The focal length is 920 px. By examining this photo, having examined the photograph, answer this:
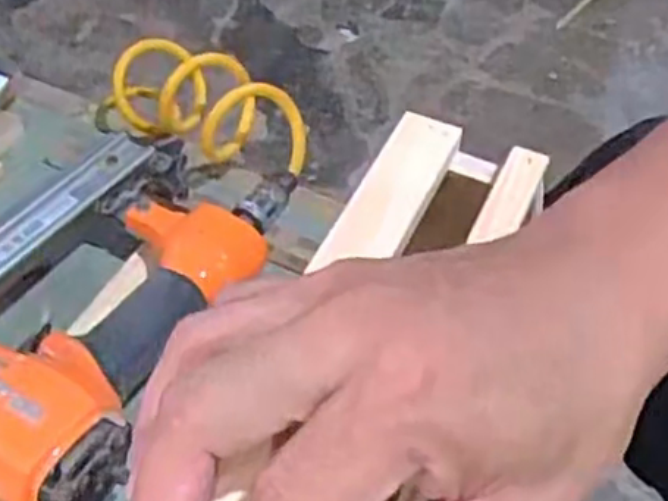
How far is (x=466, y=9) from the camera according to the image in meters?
1.586

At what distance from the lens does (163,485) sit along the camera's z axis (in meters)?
0.228

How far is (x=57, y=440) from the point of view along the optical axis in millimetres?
416

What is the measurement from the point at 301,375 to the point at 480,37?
53.82 inches

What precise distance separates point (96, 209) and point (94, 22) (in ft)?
3.351

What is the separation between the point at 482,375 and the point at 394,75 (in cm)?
127.8

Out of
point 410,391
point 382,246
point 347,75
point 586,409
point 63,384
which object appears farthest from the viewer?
point 347,75

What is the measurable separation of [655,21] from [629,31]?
0.218 ft

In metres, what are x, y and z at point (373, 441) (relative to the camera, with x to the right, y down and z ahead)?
(0.009, 0.044, 0.215)

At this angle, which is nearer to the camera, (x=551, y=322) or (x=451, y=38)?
(x=551, y=322)

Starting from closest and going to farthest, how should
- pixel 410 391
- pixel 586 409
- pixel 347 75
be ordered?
pixel 410 391 → pixel 586 409 → pixel 347 75

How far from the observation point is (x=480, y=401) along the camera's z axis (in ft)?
0.723

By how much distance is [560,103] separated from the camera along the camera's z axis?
142.8 centimetres

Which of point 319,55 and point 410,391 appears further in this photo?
point 319,55

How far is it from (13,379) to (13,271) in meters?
0.105

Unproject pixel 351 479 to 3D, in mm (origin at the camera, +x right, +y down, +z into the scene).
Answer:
(4, 53, 218)

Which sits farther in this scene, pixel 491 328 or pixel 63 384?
pixel 63 384

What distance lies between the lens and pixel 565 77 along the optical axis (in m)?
1.451

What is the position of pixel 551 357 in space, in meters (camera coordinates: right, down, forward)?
(0.056, 0.027, 0.242)

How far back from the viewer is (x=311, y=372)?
230 millimetres

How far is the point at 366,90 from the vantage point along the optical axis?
1.438 m

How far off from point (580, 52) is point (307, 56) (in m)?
0.437

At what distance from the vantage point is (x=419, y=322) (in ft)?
0.746
